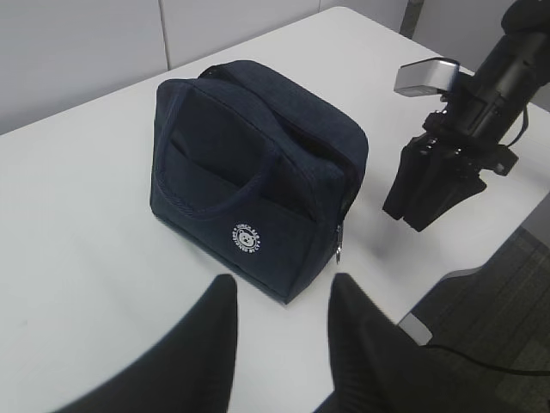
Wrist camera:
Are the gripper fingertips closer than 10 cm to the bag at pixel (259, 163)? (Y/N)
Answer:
N
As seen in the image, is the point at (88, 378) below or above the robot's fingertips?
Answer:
The point at (88, 378) appears below the robot's fingertips in the image.
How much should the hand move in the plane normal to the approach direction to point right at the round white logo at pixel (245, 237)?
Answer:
You'd move 0.036 m left and 0.134 m down.
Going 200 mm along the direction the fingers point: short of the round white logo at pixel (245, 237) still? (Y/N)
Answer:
Y
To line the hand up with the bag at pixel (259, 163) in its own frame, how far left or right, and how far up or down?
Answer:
It's 0.019 m left and 0.046 m down.
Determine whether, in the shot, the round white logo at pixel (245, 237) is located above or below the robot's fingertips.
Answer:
The round white logo at pixel (245, 237) appears above the robot's fingertips in the shot.
